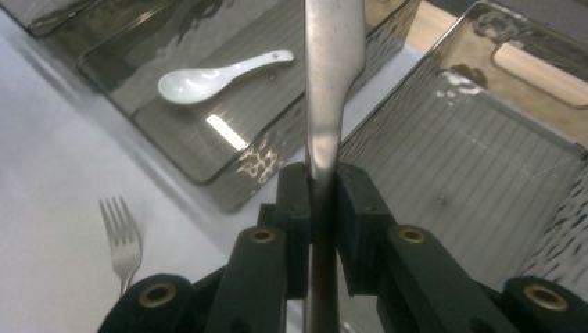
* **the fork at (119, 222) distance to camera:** 25.3 cm
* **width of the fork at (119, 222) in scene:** 2.5 cm
